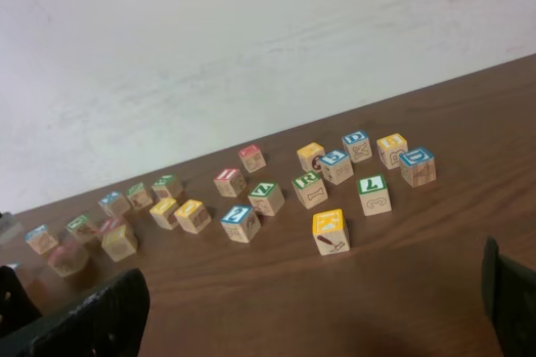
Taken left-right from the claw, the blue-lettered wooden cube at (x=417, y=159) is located 0.122 m right.
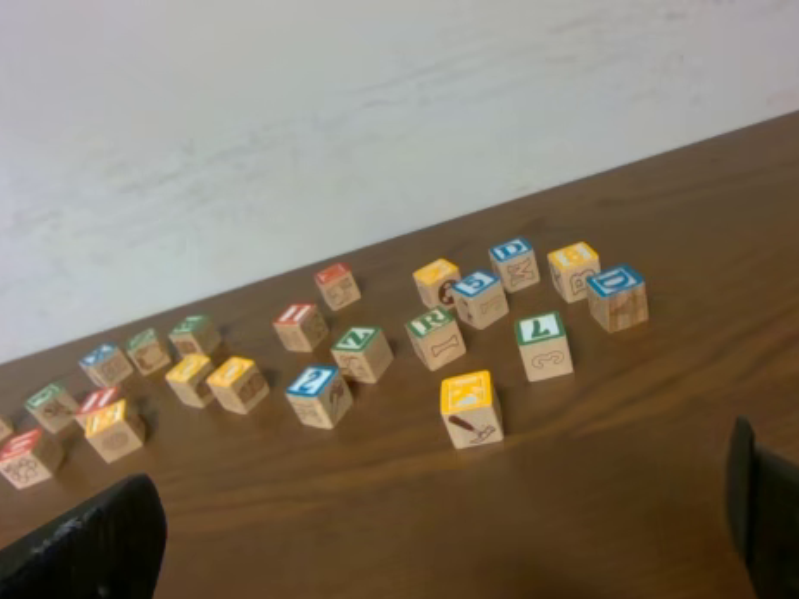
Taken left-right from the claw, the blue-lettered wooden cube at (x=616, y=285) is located 0.122 m right.
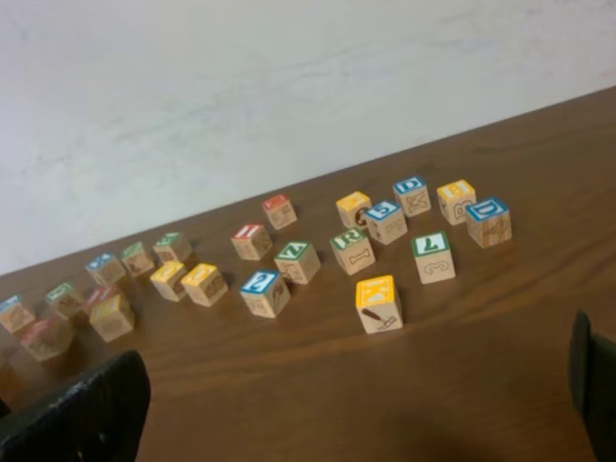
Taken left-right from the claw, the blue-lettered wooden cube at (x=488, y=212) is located 0.122 m right.
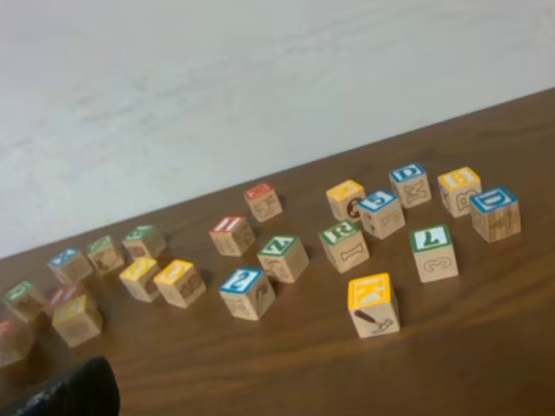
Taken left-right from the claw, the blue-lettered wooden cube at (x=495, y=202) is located 0.122 m right.
